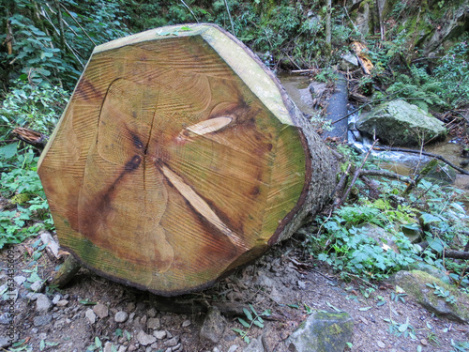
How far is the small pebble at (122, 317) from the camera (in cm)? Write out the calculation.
Endpoints: (114, 316), (128, 316)
Physical span: about 6.7 cm
Apparent span = 128 - 114 = 14 px
Focal length: about 270 px
Depth = focal length * physical span / apparent span = 270 * 6.7 / 14 = 129.2 cm
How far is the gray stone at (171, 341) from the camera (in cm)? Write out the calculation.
Endpoints: (163, 345), (179, 338)
Physical span: about 7.9 cm
Apparent span = sqrt((179 - 163)^2 + (345 - 338)^2) = 17 px
Depth = focal length * physical span / apparent span = 270 * 7.9 / 17 = 125.5 cm
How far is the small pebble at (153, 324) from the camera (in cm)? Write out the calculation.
Endpoints: (146, 324), (160, 324)
Physical span: about 6.7 cm
Apparent span = 160 - 146 = 14 px
Depth = focal length * physical span / apparent span = 270 * 6.7 / 14 = 129.2 cm
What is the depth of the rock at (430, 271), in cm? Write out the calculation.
Endpoints: (410, 267), (451, 282)
Physical span: about 31.2 cm
Apparent span = sqrt((451 - 410)^2 + (282 - 267)^2) = 44 px
Depth = focal length * physical span / apparent span = 270 * 31.2 / 44 = 191.5 cm
